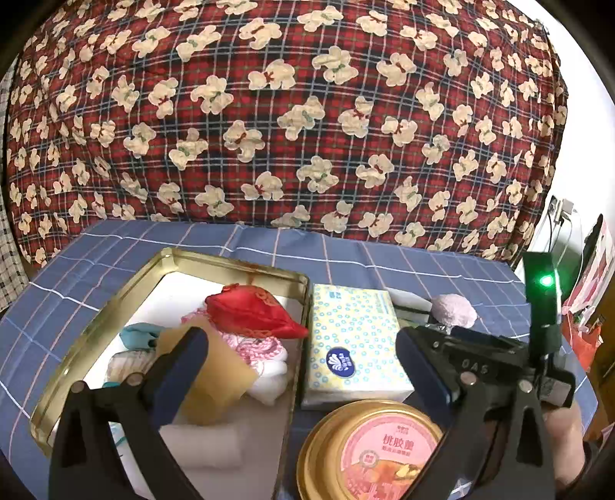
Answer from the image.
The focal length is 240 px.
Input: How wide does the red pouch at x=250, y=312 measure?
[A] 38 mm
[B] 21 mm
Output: A
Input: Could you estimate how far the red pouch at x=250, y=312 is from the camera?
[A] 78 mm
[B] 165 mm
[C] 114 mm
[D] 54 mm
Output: B
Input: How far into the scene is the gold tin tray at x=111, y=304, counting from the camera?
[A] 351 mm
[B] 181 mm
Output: B
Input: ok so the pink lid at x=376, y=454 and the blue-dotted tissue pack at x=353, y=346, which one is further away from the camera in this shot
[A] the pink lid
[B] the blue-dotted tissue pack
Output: B
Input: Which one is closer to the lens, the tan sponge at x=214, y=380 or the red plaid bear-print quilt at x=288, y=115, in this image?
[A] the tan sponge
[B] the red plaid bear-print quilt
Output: A
